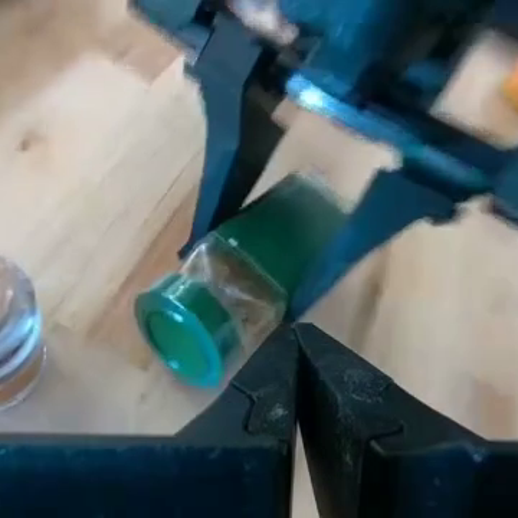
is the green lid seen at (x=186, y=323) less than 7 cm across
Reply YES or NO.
YES
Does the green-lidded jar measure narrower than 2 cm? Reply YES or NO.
NO
